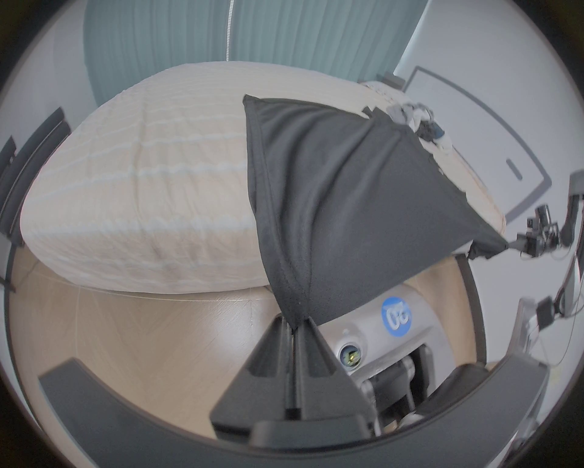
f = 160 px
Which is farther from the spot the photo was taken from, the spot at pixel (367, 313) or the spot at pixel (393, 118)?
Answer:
the spot at pixel (393, 118)
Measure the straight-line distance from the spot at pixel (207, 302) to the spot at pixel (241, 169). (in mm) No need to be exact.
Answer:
473 mm
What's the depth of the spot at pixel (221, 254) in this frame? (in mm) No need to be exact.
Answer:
191 mm
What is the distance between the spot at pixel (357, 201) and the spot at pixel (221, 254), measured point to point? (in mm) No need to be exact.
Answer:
190 mm
